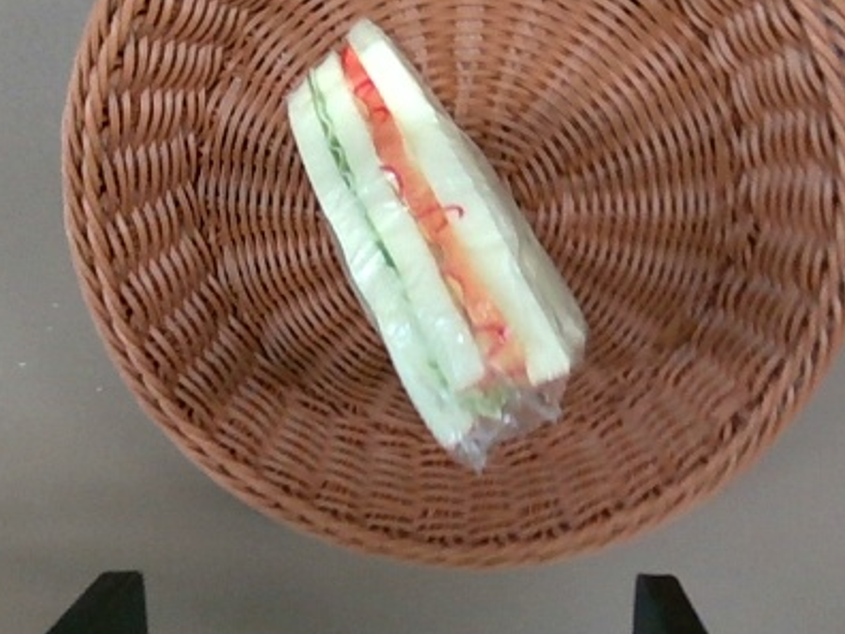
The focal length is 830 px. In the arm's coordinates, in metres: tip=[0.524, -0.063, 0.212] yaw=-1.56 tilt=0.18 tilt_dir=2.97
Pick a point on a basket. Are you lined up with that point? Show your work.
Basket: pixel (173, 415)
Spot straight below the gripper: (424, 400)
Offset right in the image ≈ -0.105 m
Offset up in the image ≈ -0.041 m
Image right, in the arm's axes = (cos(yaw), sin(yaw)) = (cos(-1.56), sin(-1.56)) = (0.011, -1.000)
Image up, in the arm's axes = (-sin(yaw), cos(yaw)) = (1.000, 0.011)
Move = offset right × image right + offset up × image up = -0.105 × (0.011, -1.000) + (-0.041) × (1.000, 0.011) = (-0.042, 0.105) m
Goal = tip + move = (0.524, -0.063) + (-0.042, 0.105) = (0.482, 0.042) m
Distance to move = √((-0.042)² + 0.105²) = 0.113 m
Lined up (within 0.02 m)? 0.113 ≥ 0.02, so no
